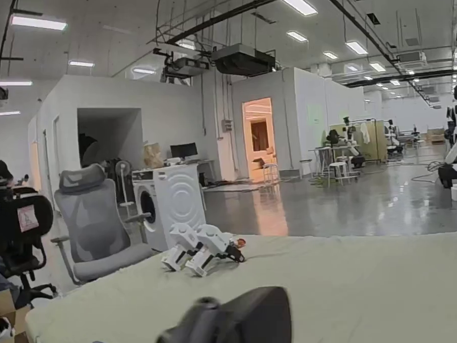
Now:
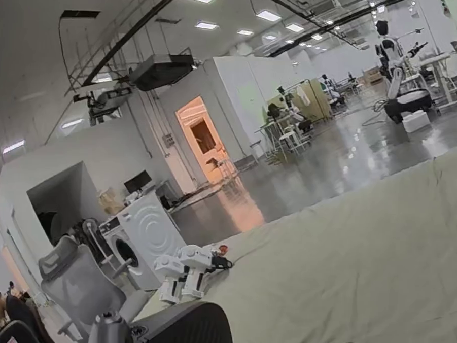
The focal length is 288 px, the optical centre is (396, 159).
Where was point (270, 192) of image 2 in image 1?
[303, 210]
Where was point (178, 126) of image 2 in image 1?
[240, 116]
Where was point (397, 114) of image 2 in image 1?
[448, 180]
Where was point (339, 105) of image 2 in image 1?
[395, 153]
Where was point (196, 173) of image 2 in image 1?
[240, 166]
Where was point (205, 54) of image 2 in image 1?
[287, 62]
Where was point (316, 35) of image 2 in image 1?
[394, 81]
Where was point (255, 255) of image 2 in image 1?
[269, 260]
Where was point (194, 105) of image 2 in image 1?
[261, 104]
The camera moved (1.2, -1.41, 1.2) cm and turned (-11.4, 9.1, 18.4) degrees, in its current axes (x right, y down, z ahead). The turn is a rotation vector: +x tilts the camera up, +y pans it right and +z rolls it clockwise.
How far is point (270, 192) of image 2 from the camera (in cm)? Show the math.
In image 1: (303, 210)
Lens distortion: too large to triangulate
Depth by eye ≈ 376.7 cm
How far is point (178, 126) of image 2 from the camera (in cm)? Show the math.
In image 1: (240, 116)
Lens distortion: too large to triangulate
Depth by eye ≈ 631.4 cm
